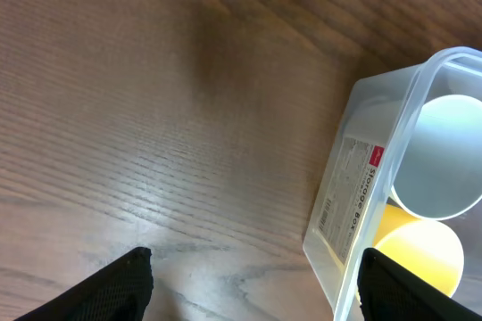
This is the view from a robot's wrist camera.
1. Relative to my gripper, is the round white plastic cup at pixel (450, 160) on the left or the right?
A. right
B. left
A
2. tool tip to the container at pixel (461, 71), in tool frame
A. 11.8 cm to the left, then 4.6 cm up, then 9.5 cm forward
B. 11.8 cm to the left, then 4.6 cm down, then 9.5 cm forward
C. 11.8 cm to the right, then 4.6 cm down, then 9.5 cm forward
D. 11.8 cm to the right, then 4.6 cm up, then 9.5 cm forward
D
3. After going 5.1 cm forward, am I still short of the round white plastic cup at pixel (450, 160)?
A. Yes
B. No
A
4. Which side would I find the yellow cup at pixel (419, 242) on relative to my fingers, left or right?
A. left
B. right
B
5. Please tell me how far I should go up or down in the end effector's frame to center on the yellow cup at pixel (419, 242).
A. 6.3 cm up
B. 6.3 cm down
B
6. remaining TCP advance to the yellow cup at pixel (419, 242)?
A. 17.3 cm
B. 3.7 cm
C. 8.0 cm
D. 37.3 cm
C
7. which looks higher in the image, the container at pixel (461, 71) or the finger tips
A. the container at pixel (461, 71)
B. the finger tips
A
